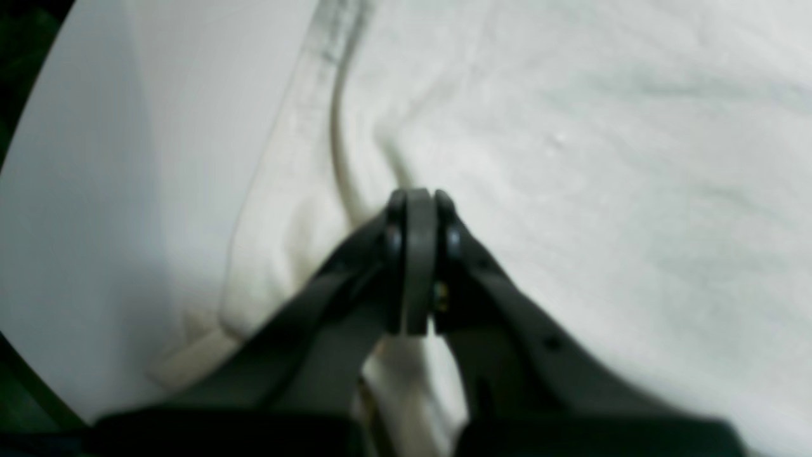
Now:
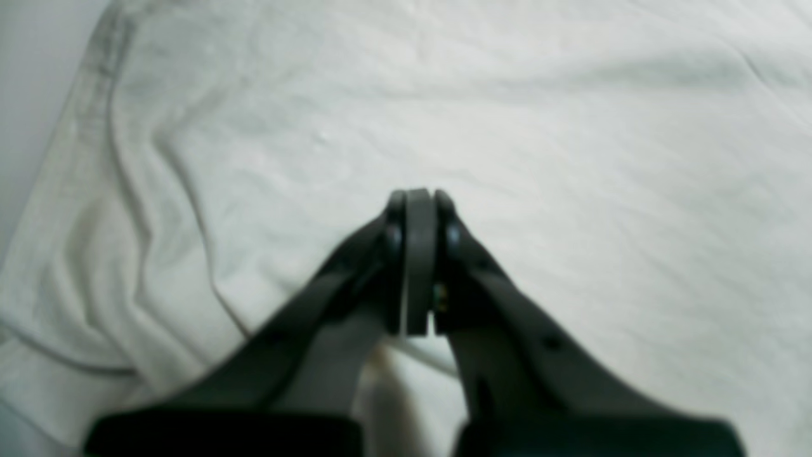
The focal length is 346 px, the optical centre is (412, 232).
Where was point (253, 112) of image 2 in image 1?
[485, 108]
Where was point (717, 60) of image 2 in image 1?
out of view
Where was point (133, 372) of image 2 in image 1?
hidden
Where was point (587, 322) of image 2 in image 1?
out of view
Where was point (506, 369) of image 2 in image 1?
on the gripper
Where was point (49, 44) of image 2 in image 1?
[270, 29]
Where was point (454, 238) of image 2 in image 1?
on the gripper
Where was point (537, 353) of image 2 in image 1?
on the gripper
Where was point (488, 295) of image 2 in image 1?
on the gripper
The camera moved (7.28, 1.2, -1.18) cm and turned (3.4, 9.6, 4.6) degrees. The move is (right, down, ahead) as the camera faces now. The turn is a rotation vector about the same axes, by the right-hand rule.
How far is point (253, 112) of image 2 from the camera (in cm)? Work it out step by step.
In image 1: (485, 108)
Lens distortion: small
Without the rotation = (485, 108) rotated by (-3.4, -9.6, -4.6) degrees = (416, 130)
Shift in x = 416 - 253 = 163 px
Pixels from centre = 416 - 412 = 4 px
Depth = (focal length · move right - pixels from centre · move ahead) / shift = (346 · 7.28 - 4 · (-1.18)) / 163 = (2518.88 - (-4.72)) / 163 = 2523.6 / 163 = 15.5 cm
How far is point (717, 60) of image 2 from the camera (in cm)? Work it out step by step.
In image 1: out of view, so can't triangulate
Depth ≈ 16.0 cm
